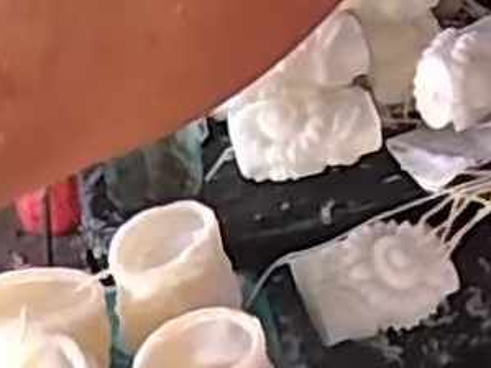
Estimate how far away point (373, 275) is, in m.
0.66
